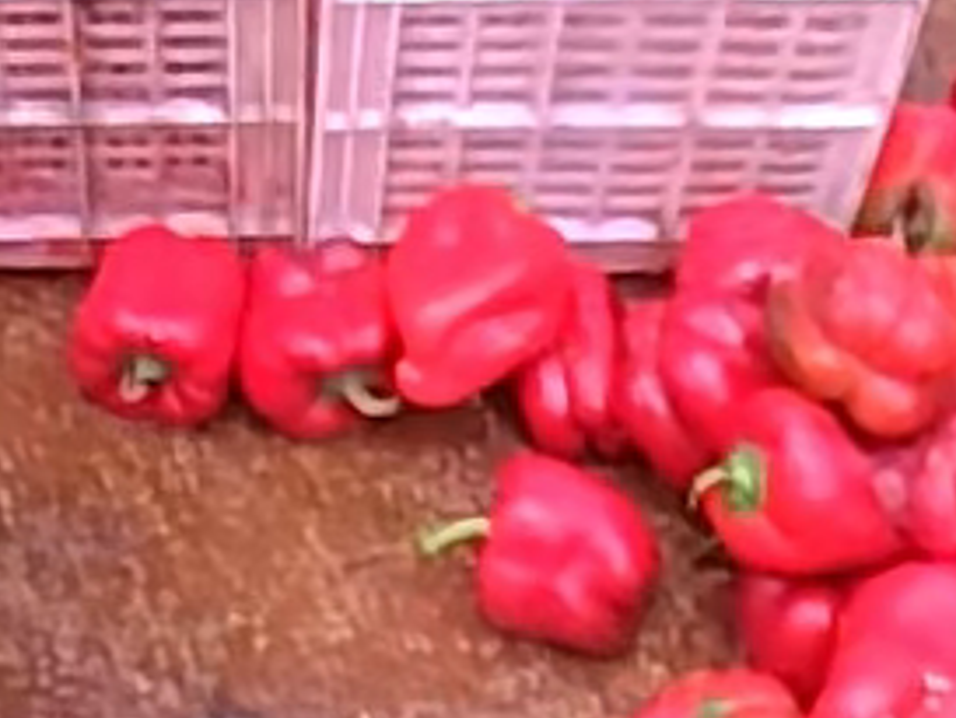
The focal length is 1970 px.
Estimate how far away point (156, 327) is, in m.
0.99
